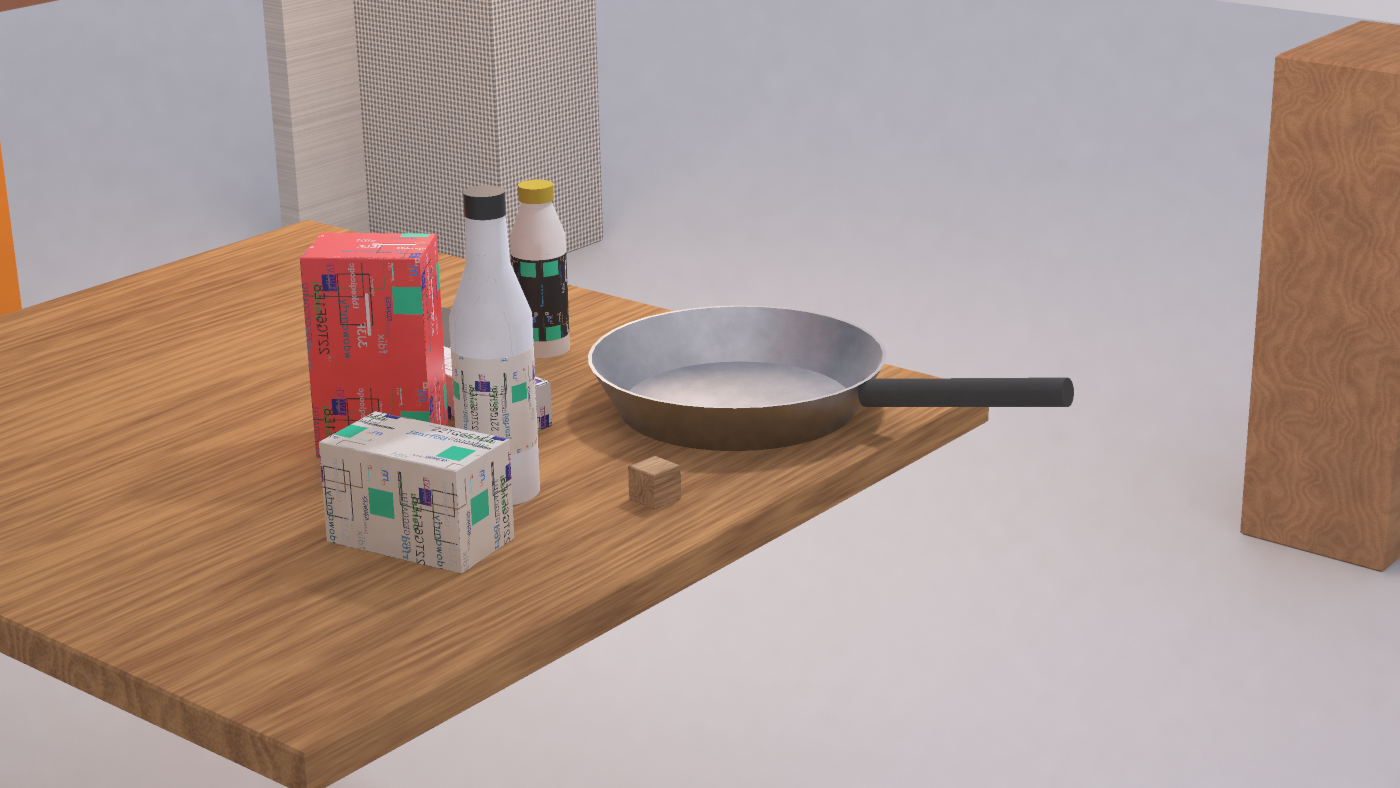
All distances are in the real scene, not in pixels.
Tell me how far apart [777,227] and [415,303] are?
8.921 ft

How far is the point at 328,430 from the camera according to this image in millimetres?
1768

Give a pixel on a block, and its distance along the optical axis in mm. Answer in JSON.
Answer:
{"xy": [654, 482], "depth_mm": 1667}

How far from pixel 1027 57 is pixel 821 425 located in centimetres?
409.3

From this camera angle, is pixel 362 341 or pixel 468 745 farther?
pixel 468 745

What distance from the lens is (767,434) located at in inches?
69.47

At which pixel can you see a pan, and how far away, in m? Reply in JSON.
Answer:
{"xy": [771, 373], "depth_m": 1.922}

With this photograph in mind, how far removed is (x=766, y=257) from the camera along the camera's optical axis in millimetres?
4232

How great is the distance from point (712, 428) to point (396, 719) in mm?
436

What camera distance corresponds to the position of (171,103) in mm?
5423

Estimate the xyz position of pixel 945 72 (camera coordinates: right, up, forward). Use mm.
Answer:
(596, 781, 5584)

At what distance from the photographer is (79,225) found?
4.498 m

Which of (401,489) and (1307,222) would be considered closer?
(401,489)

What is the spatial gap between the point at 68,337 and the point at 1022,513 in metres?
1.498

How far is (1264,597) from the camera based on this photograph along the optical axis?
2.888 metres

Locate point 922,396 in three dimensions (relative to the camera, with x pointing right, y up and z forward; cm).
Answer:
(17.0, -0.2, 175.6)

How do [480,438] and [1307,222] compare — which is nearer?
[480,438]

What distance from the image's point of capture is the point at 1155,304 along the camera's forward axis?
12.950 feet

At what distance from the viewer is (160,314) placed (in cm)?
210.4
